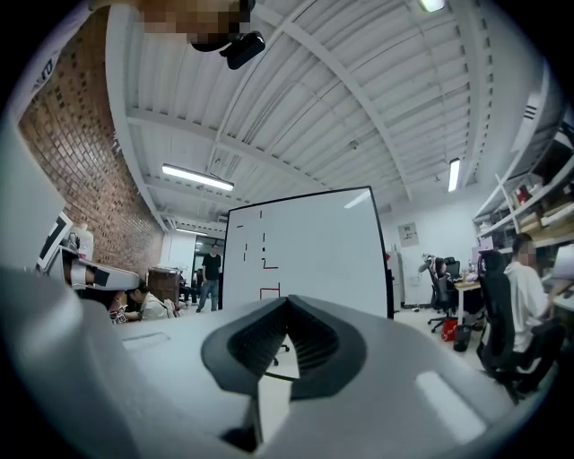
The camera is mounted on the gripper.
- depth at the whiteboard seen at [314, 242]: 0.9 metres.
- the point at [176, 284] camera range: 1.8 metres.
